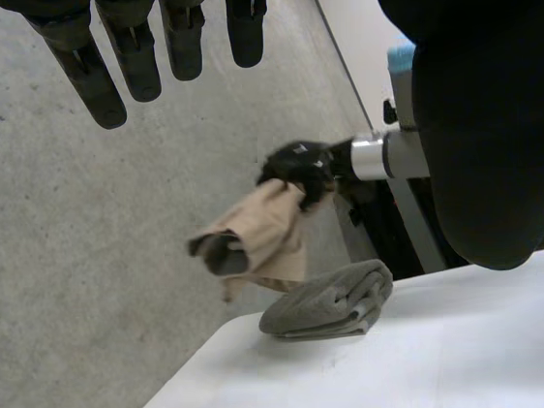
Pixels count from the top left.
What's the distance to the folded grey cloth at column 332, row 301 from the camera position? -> 0.604 metres
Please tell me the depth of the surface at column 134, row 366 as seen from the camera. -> 0.719 metres
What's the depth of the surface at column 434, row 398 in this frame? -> 0.413 metres
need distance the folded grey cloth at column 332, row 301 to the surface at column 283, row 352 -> 0.139 metres
